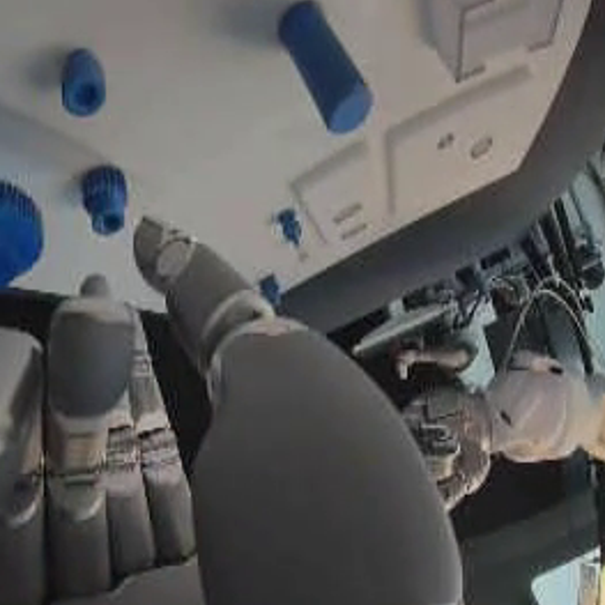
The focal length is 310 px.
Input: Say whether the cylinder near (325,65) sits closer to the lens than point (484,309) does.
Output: yes
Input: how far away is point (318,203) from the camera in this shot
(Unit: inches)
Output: approx. 8.7 inches
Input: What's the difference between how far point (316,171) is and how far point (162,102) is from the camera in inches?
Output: approx. 3.8 inches
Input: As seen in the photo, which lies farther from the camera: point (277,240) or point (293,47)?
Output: point (277,240)
